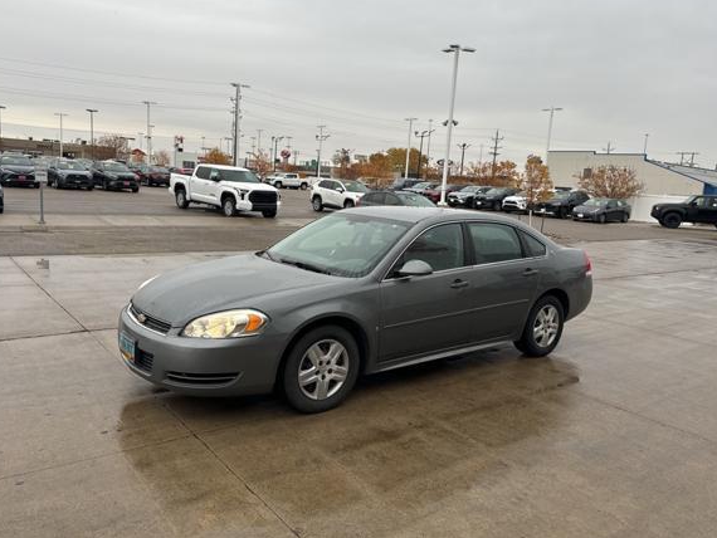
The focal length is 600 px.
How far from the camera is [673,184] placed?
216ft

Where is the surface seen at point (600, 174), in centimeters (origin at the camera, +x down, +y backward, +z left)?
(-816, -5155, -2080)

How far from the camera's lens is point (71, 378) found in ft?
16.5

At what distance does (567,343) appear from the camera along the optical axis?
7.06 m

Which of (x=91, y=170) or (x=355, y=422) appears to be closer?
(x=355, y=422)

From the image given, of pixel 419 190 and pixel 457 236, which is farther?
pixel 419 190

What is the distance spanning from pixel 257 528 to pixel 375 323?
197 centimetres

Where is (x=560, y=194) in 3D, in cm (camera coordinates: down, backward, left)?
(-466, -3741, -1258)

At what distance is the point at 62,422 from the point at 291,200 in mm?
35034

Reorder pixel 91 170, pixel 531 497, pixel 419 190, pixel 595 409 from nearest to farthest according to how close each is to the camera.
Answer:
pixel 531 497 < pixel 595 409 < pixel 91 170 < pixel 419 190

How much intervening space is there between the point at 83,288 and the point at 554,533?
727 centimetres

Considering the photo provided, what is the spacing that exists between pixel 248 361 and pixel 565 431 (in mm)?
2417

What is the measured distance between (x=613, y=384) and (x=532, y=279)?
1234 millimetres

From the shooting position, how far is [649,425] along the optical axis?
4.73m

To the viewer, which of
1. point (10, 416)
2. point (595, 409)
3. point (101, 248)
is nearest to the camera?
point (10, 416)

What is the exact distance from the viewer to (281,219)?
23.5m

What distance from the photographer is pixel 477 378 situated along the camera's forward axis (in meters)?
5.59

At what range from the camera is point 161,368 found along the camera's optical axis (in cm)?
419

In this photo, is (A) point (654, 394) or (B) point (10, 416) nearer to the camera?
(B) point (10, 416)

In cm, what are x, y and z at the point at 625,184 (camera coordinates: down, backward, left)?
(-696, -4920, -2193)

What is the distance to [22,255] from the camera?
10.9m

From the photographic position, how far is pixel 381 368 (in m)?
4.90

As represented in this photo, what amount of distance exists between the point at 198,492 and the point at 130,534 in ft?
1.58
